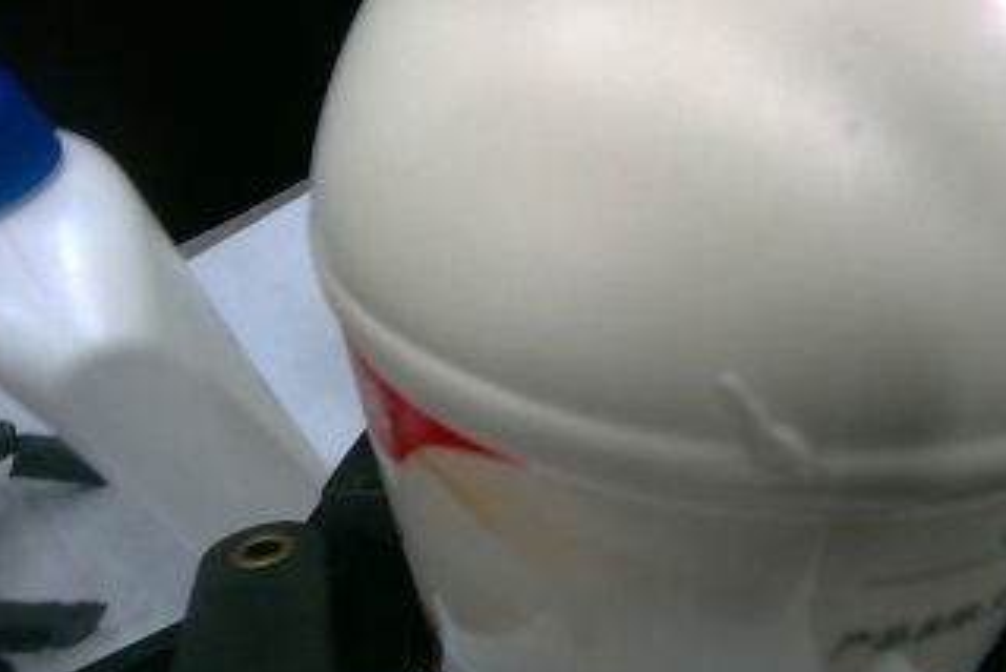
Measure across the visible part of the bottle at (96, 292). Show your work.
True size ≈ 4.9 cm
Edge pixels: (13, 393), (156, 221)
Apparent size = √((156 − 13)² + (393 − 221)²) = 224 px
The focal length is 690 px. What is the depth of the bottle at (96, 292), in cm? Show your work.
Distance from the camera = focal length × true size / apparent size = 690 × 4.9 / 224 = 15.1 cm
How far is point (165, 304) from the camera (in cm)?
16.0
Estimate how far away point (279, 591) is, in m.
0.065
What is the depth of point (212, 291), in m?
0.423
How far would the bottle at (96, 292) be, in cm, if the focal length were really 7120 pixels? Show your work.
Distance from the camera = focal length × true size / apparent size = 7120 × 4.9 / 224 = 155.8 cm
